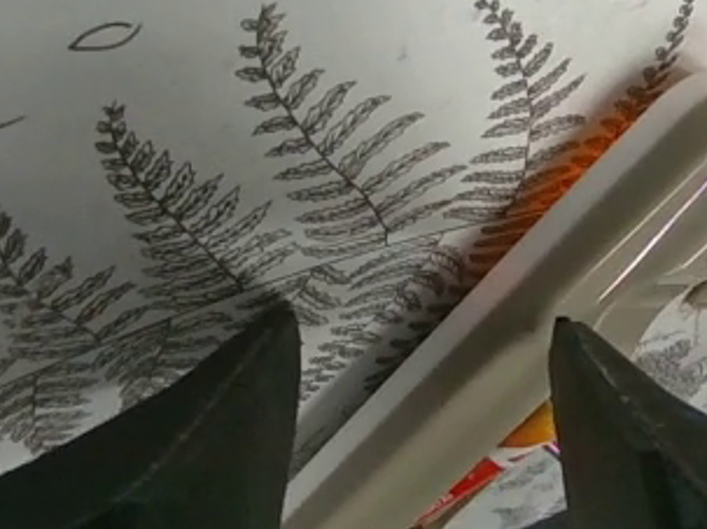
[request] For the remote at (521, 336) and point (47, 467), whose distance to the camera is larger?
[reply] the remote at (521, 336)
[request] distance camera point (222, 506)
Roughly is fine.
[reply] 10 centimeters
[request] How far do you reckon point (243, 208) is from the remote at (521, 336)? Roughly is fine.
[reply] 5 centimeters
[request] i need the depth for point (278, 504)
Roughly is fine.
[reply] 14 centimeters
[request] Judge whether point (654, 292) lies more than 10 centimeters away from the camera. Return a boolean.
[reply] true
